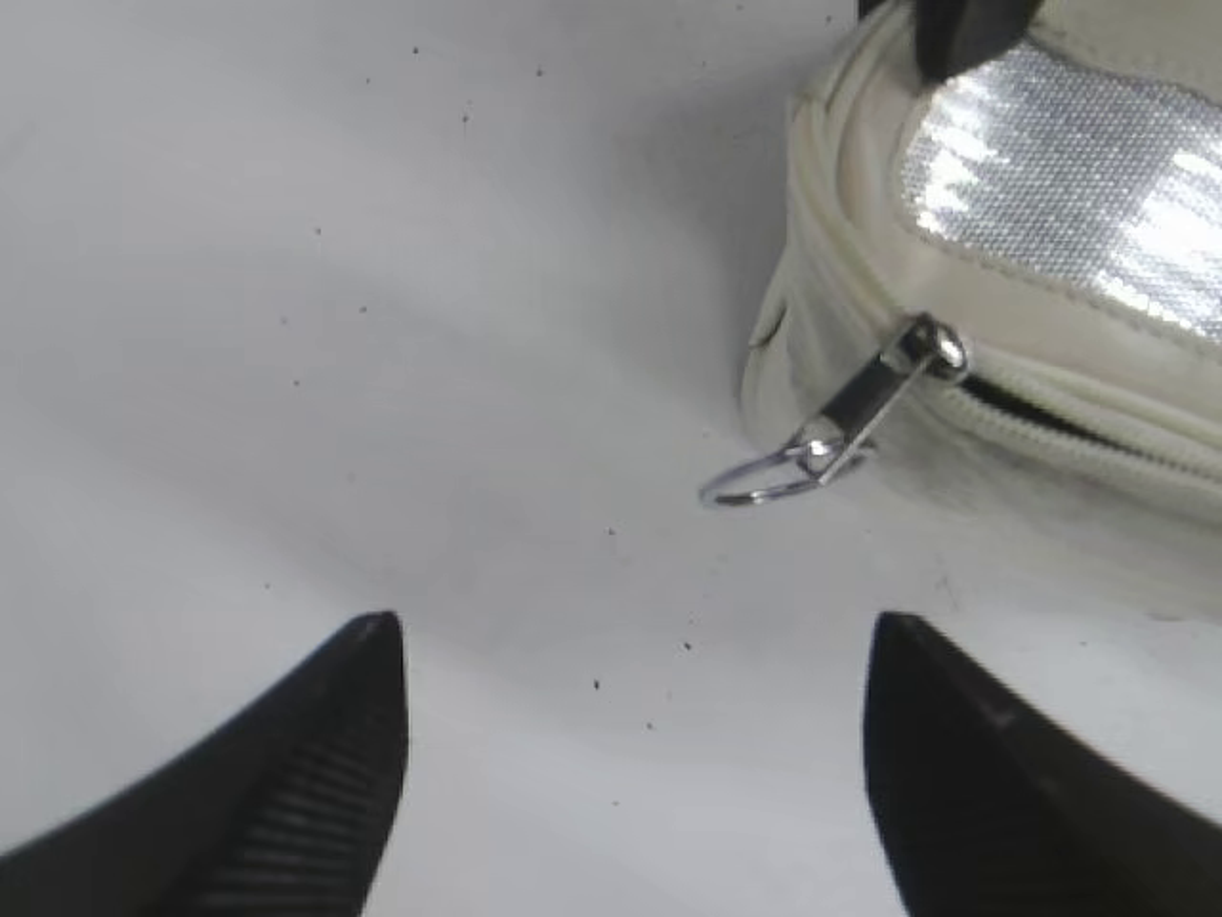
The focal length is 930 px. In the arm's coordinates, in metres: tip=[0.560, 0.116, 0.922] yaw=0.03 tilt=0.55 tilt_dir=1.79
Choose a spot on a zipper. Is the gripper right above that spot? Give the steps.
Zipper: at (841, 430)
Going straight down, the gripper lands at: (683, 642)
Error right in the picture ≈ 0.030 m
Error up in the picture ≈ 0.037 m
Picture right, in the arm's axes = (cos(yaw), sin(yaw)) = (cos(0.03), sin(0.03)) = (1.000, 0.030)
Picture up, in the arm's axes = (-sin(yaw), cos(yaw)) = (-0.030, 1.000)
Move = error right × picture right + error up × picture up = 0.030 × (1.000, 0.030) + 0.037 × (-0.030, 1.000) = (0.029, 0.038) m
Goal = tip + move = (0.560, 0.116) + (0.029, 0.038) = (0.589, 0.154) m
Distance to move = √(0.029² + 0.038²) = 0.048 m
Lined up (within 0.02 m)? 0.048 ≥ 0.02, so no
